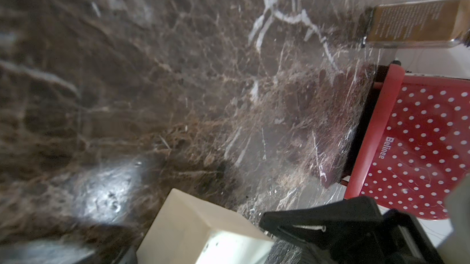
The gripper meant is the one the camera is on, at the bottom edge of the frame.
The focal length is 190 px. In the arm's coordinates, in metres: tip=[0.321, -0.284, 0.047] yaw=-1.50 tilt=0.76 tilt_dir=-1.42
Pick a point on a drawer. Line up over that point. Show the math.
Drawer: pixel (182, 231)
Going straight down, the gripper lands at: (216, 255)
Gap right in the picture ≈ -0.011 m
Gap up in the picture ≈ 0.013 m
Picture right, in the arm's axes = (cos(yaw), sin(yaw)) = (cos(-1.50), sin(-1.50)) = (0.071, -0.997)
Picture up, in the arm's axes = (-sin(yaw), cos(yaw)) = (0.997, 0.071)
Move = gap right * picture right + gap up * picture up = -0.011 * (0.071, -0.997) + 0.013 * (0.997, 0.071) = (0.012, 0.012) m
Goal = tip + move = (0.321, -0.284) + (0.012, 0.012) = (0.333, -0.272) m
Length of the move = sqrt(0.012^2 + 0.012^2) = 0.017 m
Lined up before moving (within 0.02 m)? 0.017 < 0.02, so yes
